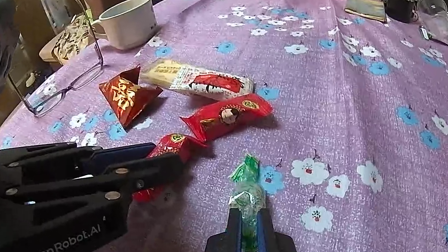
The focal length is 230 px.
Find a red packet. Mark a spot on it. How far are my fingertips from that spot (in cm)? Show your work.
Where the fingertips would meet: pixel (247, 218), depth ≈ 12.9 cm
Red packet: pixel (218, 119), depth ≈ 17.4 cm
Forward = object depth − fingertip depth = 17.4 − 12.9 = 4.5 cm
Right of the fingertips ≈ -2.1 cm
Down from the fingertips ≈ -6.3 cm
Straight-line distance = √(forward² + right² + down²) = √(4.5² + (-2.1)² + (-6.3)²) = 8.0 cm
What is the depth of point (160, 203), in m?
0.154
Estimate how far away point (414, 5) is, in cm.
30.9
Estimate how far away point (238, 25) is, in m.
0.301
